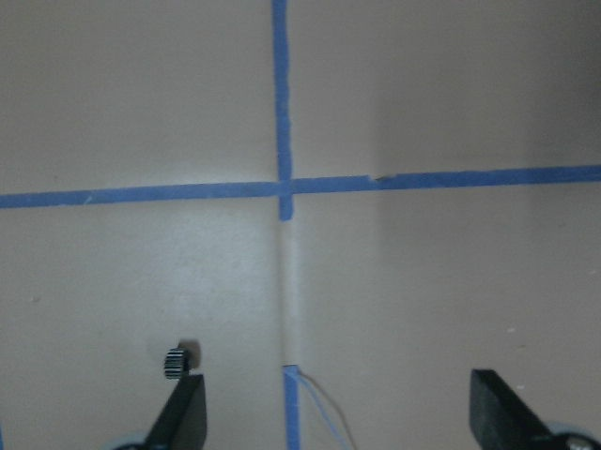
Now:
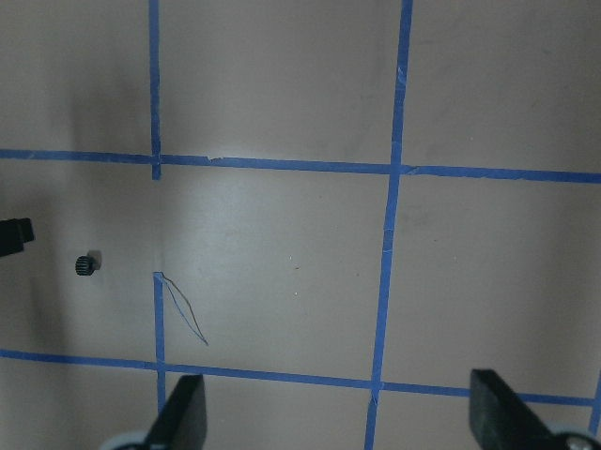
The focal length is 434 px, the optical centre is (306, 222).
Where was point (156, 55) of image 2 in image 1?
[282, 21]
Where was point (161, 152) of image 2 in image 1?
[294, 175]
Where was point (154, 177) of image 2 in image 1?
[282, 216]
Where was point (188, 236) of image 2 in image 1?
[339, 306]
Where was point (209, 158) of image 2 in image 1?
[374, 178]
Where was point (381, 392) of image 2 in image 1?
out of view
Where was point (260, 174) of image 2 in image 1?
[459, 198]
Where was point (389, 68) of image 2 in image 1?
out of view
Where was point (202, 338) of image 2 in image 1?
out of view
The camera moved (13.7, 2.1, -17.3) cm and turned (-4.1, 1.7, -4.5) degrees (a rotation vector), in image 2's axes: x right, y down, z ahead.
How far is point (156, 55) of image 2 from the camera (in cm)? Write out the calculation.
Same point in image 1: (282, 21)
Lens distortion: small
Without the rotation = (282, 21) rotated by (4.1, -1.7, 4.5) degrees = (286, -20)
Disparity in x = 286 - 156 = 130 px
Pixels from centre = 286 - 306 = -20 px
Depth = (focal length * move right - pixels from centre * move ahead) / disparity = (434 * 13.7 - (-20) * (-17.3)) / 130 = (5945.8 - 346) / 130 = 5599.8 / 130 = 43.1 cm
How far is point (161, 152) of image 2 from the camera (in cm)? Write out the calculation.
Same point in image 1: (294, 175)
Lens distortion: small
Without the rotation = (294, 175) rotated by (4.1, -1.7, 4.5) degrees = (286, 142)
Disparity in x = 286 - 161 = 125 px
Pixels from centre = 286 - 306 = -20 px
Depth = (focal length * move right - pixels from centre * move ahead) / disparity = (434 * 13.7 - (-20) * (-17.3)) / 125 = (5945.8 - 346) / 125 = 5599.8 / 125 = 44.8 cm
